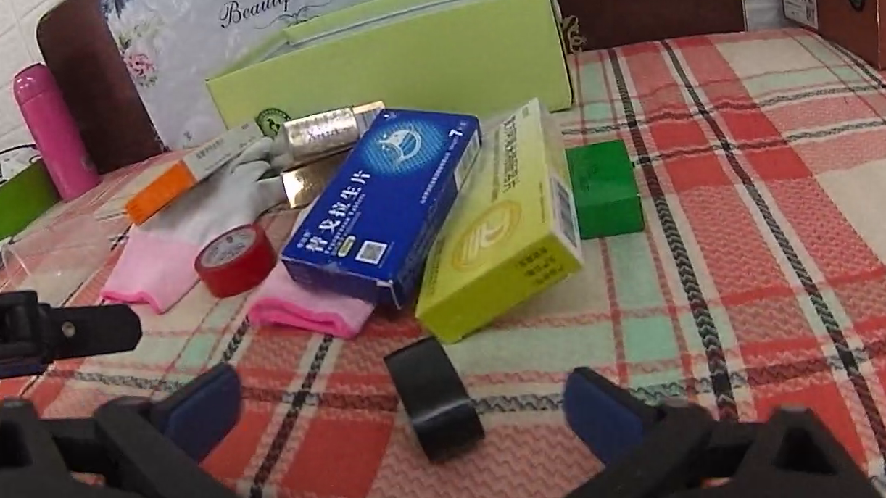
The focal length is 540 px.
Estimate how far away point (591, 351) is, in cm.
18.2
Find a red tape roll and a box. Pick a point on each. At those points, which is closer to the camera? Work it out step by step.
Red tape roll: pixel (230, 264), depth ≈ 28.6 cm
Box: pixel (363, 242), depth ≈ 22.6 cm
Comparison: 22.6 < 28.6
Closer: box
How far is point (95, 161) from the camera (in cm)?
70.4
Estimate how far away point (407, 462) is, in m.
0.165
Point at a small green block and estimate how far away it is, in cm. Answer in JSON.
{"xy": [609, 209], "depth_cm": 23.0}
